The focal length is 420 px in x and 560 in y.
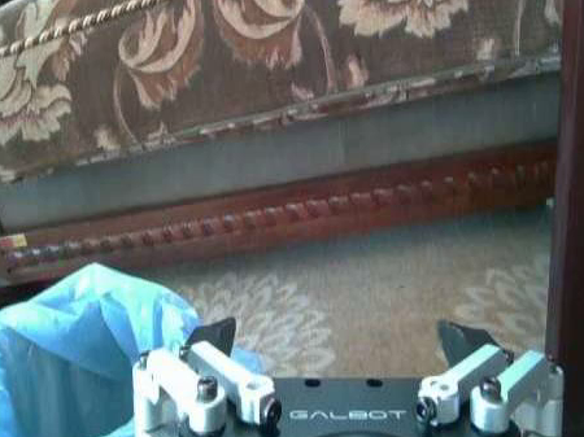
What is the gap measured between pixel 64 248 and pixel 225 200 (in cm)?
32.9

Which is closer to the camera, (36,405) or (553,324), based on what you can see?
(36,405)

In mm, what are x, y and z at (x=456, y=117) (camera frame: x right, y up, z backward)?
(280, 129, -699)

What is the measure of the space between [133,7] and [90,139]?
0.169 meters

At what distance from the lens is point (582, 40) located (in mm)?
308

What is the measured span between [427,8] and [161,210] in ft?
1.740

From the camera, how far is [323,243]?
0.912 meters

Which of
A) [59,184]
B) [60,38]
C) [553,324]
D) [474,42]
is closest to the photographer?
[553,324]

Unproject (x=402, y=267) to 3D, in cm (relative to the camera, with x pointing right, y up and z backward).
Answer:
(21.1, -7.0, -79.5)

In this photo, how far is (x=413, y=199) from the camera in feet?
2.424

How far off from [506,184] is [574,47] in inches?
17.30

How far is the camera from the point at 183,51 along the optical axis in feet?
2.044

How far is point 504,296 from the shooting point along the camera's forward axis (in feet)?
2.224

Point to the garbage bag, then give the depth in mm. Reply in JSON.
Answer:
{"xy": [9, 377], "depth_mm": 358}

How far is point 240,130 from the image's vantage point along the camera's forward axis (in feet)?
2.149

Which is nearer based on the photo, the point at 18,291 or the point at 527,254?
the point at 527,254

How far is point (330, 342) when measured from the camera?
68.4cm

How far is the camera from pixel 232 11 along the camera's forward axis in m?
0.604
